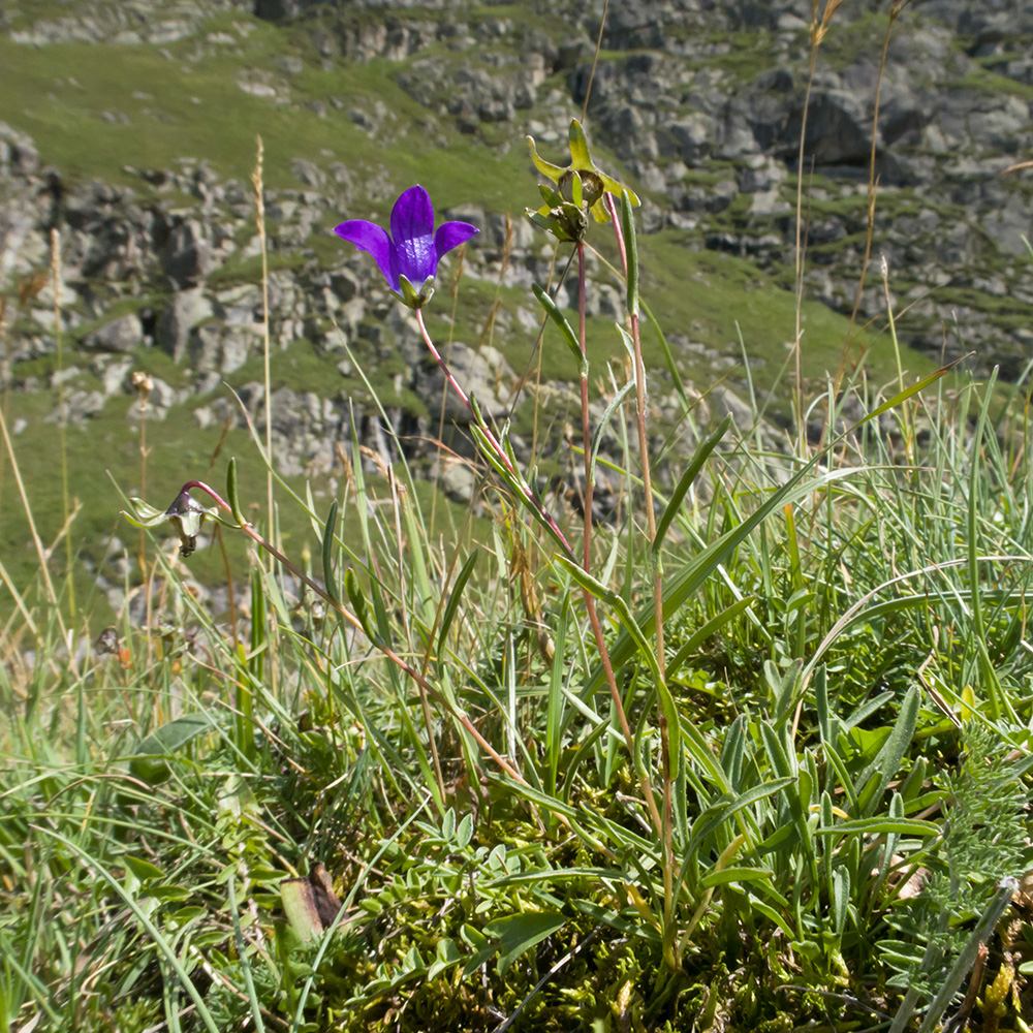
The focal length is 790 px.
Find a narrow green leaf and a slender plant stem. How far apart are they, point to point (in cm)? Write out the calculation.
Narrow green leaf: pixel (688, 482), depth ≈ 15.1 cm
Slender plant stem: pixel (658, 607), depth ≈ 14.6 cm
Offset across the image ≈ 2.4 cm
Depth offset = 15.1 − 14.6 = 0.5 cm
Total distance = √(offset across the image² + depth offset²) = √(2.4² + 0.5²) = 2.5 cm
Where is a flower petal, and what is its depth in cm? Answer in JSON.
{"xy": [371, 244], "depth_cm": 17.7}
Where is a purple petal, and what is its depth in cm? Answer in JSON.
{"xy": [413, 237], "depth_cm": 18.1}
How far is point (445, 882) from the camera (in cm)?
17.5
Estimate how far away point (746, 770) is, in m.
0.17
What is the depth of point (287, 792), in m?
0.23
